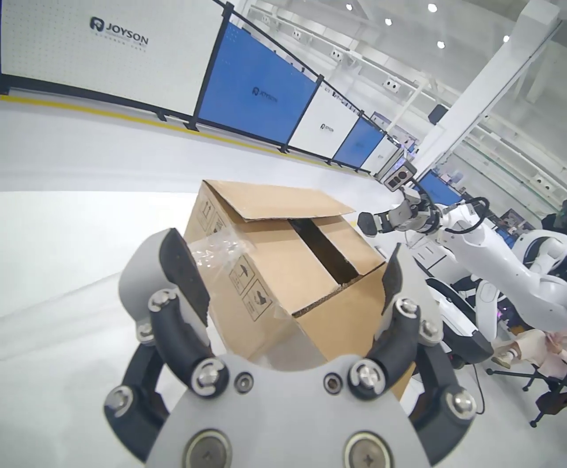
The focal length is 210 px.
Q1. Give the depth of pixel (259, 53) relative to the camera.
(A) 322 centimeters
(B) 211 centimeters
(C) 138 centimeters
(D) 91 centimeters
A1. (B) 211 centimeters

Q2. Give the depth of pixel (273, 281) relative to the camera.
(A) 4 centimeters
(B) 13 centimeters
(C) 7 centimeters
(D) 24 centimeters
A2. (D) 24 centimeters

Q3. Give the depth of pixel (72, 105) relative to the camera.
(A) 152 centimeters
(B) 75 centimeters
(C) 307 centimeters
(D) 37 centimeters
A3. (A) 152 centimeters

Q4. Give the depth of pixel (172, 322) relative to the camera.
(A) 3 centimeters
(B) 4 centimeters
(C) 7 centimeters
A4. (C) 7 centimeters

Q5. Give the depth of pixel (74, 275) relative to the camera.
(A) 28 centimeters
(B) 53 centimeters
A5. (A) 28 centimeters

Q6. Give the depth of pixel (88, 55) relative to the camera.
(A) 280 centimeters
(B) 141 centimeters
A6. (B) 141 centimeters

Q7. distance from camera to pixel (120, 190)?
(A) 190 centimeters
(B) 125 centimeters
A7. (B) 125 centimeters

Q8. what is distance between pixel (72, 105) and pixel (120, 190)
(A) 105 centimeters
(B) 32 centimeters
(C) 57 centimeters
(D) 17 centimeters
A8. (A) 105 centimeters

